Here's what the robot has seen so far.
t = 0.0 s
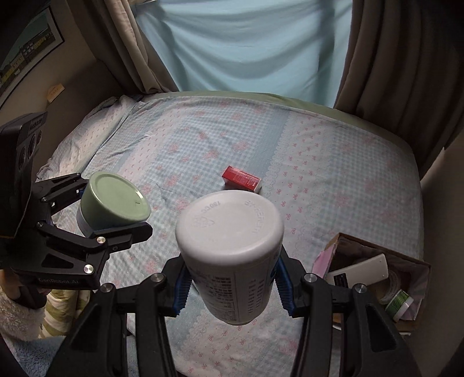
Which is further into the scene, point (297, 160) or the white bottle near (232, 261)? point (297, 160)
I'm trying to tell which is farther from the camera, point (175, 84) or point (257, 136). point (175, 84)
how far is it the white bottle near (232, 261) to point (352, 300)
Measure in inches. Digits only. 2.3
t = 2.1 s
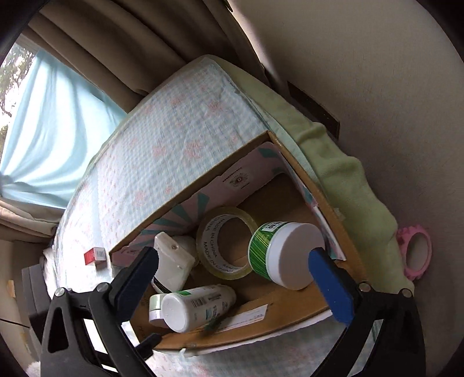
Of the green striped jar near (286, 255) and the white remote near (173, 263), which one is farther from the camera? white remote
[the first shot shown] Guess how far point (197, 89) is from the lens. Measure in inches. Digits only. 42.3
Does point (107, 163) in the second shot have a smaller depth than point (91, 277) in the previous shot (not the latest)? No
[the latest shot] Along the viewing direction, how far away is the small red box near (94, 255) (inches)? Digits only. 15.0
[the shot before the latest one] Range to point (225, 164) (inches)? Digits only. 21.9
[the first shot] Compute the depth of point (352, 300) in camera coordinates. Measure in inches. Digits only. 2.3
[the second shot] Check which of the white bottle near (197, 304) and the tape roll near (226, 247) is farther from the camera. tape roll
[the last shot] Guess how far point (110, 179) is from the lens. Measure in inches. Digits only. 18.7
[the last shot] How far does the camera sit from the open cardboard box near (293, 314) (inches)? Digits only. 4.9
